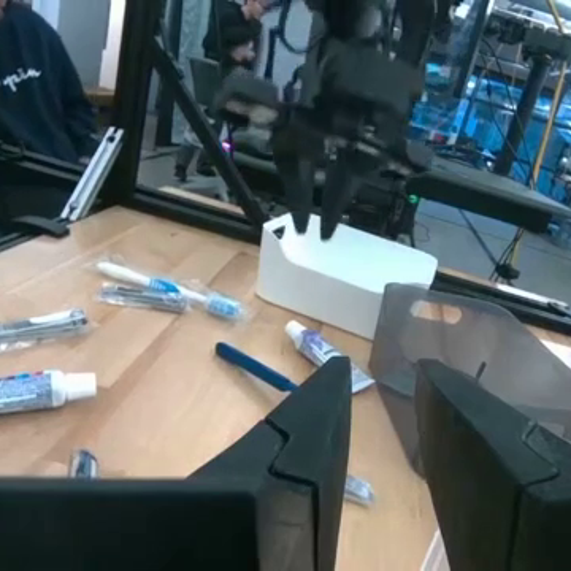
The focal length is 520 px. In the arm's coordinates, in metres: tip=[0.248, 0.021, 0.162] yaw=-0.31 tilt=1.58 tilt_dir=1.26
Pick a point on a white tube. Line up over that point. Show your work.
White tube: pixel (29, 390)
Spot straight below the gripper: below the picture
Offset right in the picture ≈ -0.169 m
Offset up in the picture ≈ 0.186 m
Picture right, in the arm's axes = (cos(yaw), sin(yaw)) = (cos(-0.31), sin(-0.31)) = (0.952, -0.305)
Picture up, in the arm's axes = (-sin(yaw), cos(yaw)) = (0.305, 0.952)
Move = offset right × picture right + offset up × picture up = -0.169 × (0.952, -0.305) + 0.186 × (0.305, 0.952) = (-0.104, 0.229) m
New position = tip + move = (0.248, 0.021) + (-0.104, 0.229) = (0.144, 0.250) m
Distance to move = √((-0.104)² + 0.229²) = 0.252 m
Lined up already (within 0.02 m)? 0.252 ≥ 0.02, so no
